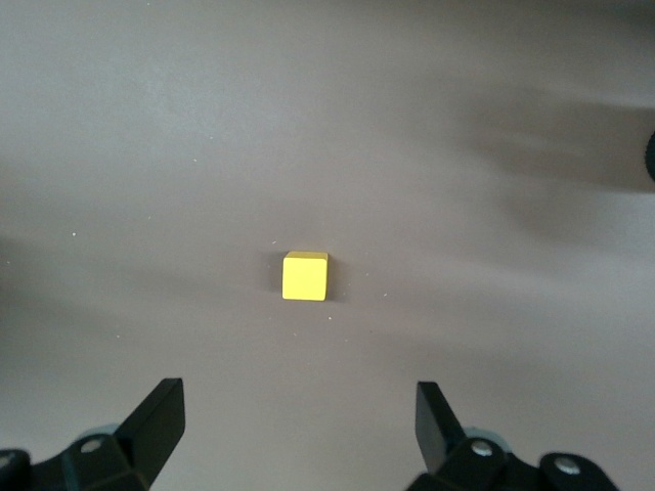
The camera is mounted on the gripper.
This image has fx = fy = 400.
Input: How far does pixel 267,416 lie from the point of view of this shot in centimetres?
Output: The distance between the lens and pixel 267,416 is 54.1 cm.
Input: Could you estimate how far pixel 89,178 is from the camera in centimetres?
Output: The depth at pixel 89,178 is 50.3 cm.
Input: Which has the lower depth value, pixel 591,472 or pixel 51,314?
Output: Out of pixel 591,472 and pixel 51,314, closest to the camera is pixel 591,472.
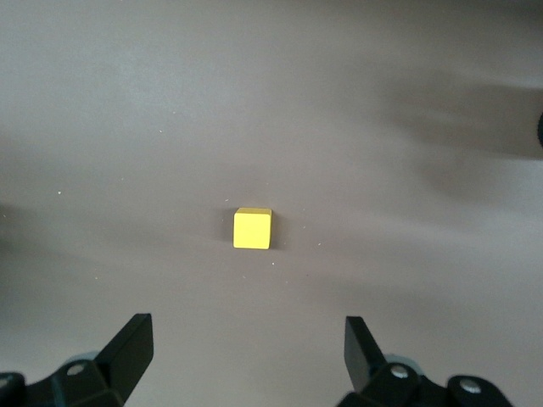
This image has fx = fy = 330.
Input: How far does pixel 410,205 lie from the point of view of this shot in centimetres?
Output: The distance between the lens and pixel 410,205 is 48.5 cm.
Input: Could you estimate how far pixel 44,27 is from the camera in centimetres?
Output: The depth at pixel 44,27 is 47.3 cm.
